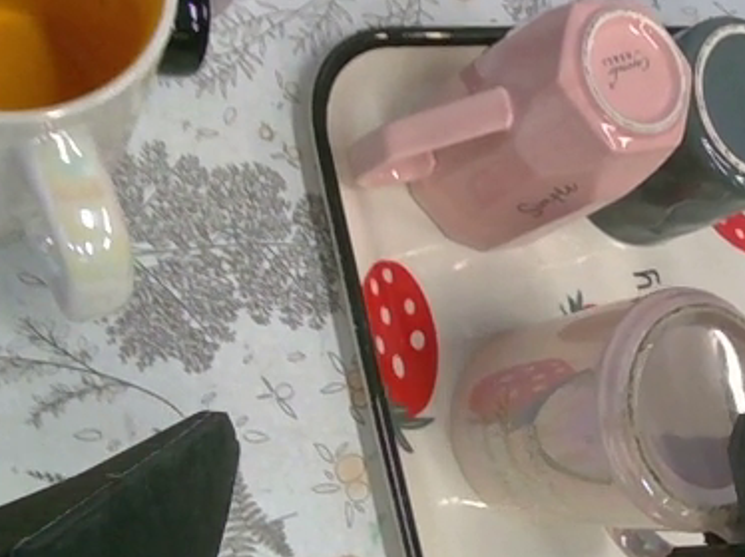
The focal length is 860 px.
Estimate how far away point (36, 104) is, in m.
0.310
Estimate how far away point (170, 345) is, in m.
0.324
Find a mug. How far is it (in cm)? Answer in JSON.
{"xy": [556, 124], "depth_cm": 30.0}
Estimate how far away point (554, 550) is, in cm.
38.8
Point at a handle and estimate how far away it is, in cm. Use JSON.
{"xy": [393, 158], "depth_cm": 31.7}
